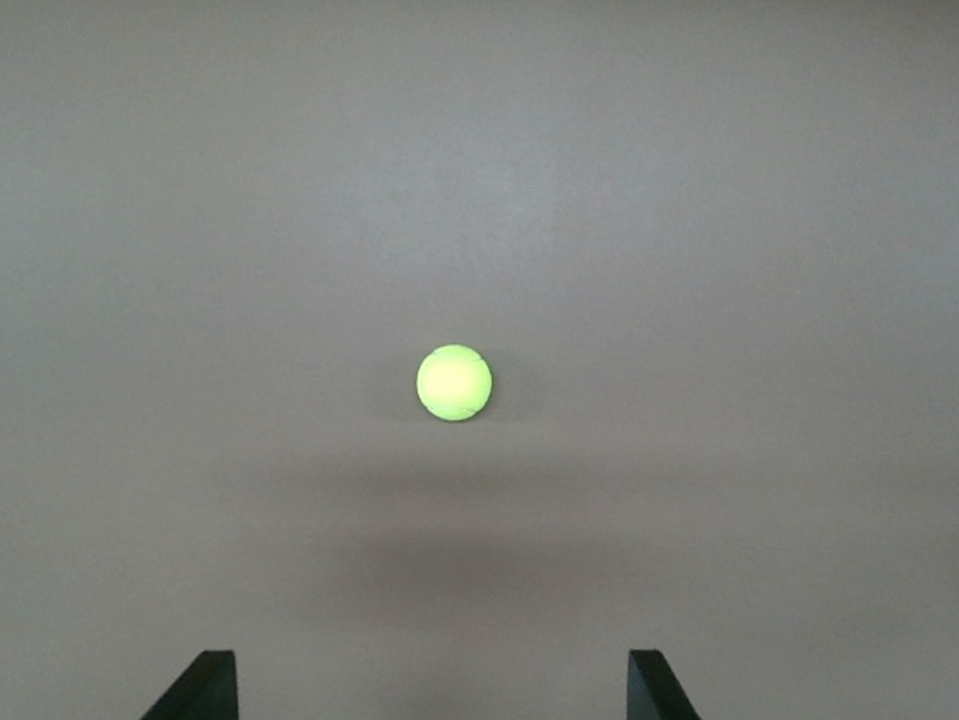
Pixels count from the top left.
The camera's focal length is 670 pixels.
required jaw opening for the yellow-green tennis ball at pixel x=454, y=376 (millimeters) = 66
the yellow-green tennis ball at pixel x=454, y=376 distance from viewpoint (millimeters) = 567
